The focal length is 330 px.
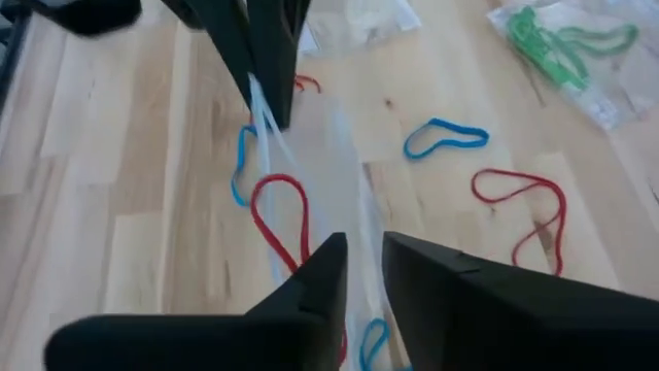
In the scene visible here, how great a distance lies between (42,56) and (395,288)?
484 millimetres

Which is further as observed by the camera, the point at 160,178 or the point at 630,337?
the point at 160,178

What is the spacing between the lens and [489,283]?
6.0 centimetres

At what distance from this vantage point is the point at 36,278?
281 millimetres

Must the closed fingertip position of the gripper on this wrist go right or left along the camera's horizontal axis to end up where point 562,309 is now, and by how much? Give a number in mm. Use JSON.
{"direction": "right", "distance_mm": 22}

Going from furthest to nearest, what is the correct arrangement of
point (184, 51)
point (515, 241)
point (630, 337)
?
point (184, 51) > point (515, 241) > point (630, 337)

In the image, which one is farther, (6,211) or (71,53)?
(71,53)

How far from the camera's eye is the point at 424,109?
0.312 metres

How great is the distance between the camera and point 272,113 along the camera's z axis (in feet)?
0.392

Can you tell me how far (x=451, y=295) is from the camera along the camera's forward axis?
65 mm

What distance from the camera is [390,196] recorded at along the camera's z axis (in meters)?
0.283

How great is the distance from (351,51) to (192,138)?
18.3cm

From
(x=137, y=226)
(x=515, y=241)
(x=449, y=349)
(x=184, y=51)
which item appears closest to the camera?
(x=449, y=349)

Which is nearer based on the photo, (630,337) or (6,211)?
(630,337)

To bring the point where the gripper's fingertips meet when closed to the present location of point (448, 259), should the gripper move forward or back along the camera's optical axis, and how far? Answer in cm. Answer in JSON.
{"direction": "back", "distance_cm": 3.2}

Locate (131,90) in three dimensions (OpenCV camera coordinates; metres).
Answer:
(-0.210, -0.103, 0.349)

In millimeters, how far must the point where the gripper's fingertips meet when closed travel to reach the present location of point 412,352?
38

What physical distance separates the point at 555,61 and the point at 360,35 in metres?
0.190

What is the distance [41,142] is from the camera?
333 mm

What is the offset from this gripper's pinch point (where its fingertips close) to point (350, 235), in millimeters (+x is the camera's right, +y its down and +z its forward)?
(6, 20, 165)

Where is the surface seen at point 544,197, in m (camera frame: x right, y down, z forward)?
(0.176, 0.008, 0.273)

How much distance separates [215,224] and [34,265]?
16.2cm

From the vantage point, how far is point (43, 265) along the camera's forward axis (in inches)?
11.23

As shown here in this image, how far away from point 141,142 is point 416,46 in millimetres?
291

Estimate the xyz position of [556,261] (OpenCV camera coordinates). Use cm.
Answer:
(17.4, 5.6, 25.3)

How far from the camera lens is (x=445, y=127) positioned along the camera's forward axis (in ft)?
0.994

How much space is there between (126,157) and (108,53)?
14.3 centimetres
